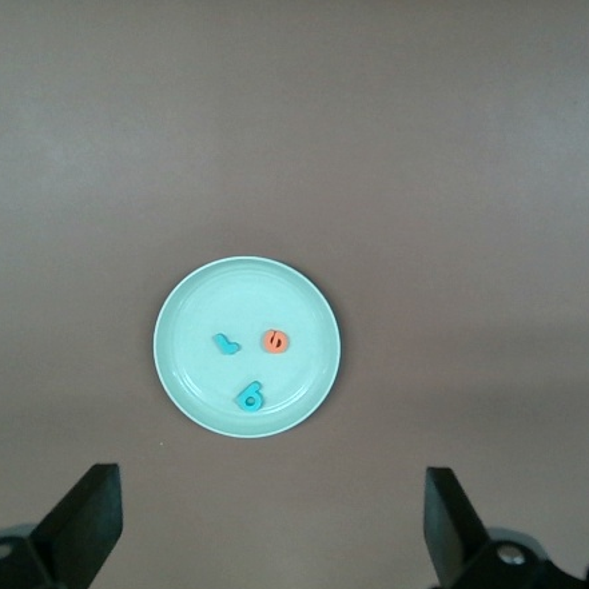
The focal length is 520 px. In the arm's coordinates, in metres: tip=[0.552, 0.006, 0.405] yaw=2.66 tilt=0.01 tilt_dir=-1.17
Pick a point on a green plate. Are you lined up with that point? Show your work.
Green plate: pixel (298, 303)
Where the gripper would land: (301, 305)
Gap right in the picture ≈ -0.004 m
Gap up in the picture ≈ 0.003 m
Picture right, in the arm's axes = (cos(yaw), sin(yaw)) = (cos(2.66), sin(2.66)) = (-0.886, 0.463)
Picture up, in the arm's axes = (-sin(yaw), cos(yaw)) = (-0.463, -0.886)
Move = gap right * picture right + gap up * picture up = -0.004 * (-0.886, 0.463) + 0.003 * (-0.463, -0.886) = (0.002, -0.005) m
Target = tip + move = (0.552, 0.006) + (0.002, -0.005) = (0.554, 0.001) m
Length of the move = sqrt(0.002^2 + (-0.005)^2) = 0.005 m
Lined up (within 0.02 m)? 0.005 < 0.02, so yes
